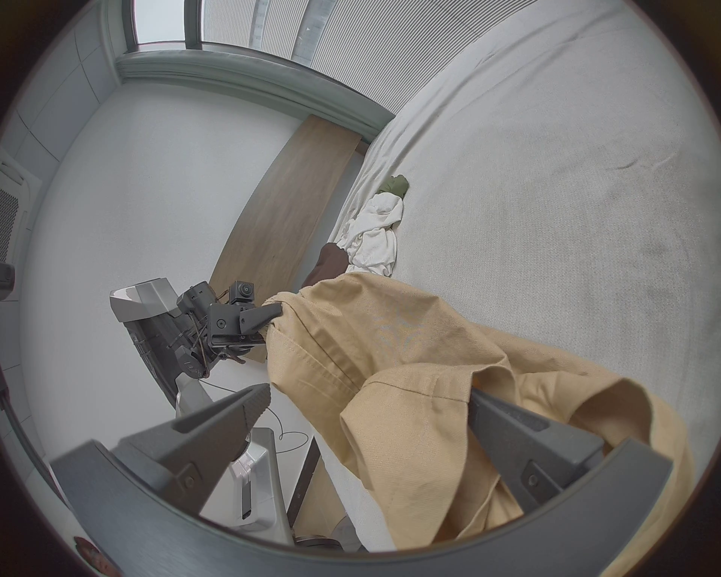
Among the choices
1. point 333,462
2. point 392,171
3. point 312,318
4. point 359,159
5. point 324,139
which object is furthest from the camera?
point 359,159

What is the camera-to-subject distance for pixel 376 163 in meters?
0.734

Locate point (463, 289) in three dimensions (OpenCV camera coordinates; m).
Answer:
(0.110, 0.000, 0.192)

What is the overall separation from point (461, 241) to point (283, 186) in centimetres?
102.9

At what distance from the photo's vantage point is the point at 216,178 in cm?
84.9

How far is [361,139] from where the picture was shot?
3.698ft

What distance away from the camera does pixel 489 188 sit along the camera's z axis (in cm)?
19.3

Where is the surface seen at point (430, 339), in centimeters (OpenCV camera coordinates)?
(6.3, 4.4, 16.4)

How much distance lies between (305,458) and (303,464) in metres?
0.052

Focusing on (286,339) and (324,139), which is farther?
(324,139)

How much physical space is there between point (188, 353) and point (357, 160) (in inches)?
54.85

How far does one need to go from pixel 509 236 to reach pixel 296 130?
134.7 centimetres

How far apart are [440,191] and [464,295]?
192 millimetres

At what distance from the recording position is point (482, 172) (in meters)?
0.208

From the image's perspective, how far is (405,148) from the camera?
1.548 feet

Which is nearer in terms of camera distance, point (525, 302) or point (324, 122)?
point (525, 302)

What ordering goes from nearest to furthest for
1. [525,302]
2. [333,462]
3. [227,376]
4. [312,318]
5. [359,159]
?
[525,302] → [312,318] → [333,462] → [227,376] → [359,159]

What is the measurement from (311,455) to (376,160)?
1.747m

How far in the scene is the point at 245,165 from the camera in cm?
91.8

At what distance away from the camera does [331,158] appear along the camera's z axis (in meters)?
1.037

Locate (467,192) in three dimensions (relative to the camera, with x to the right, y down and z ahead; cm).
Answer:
(14.6, -13.1, 22.6)

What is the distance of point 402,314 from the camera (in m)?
0.199

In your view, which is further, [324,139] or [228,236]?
[324,139]
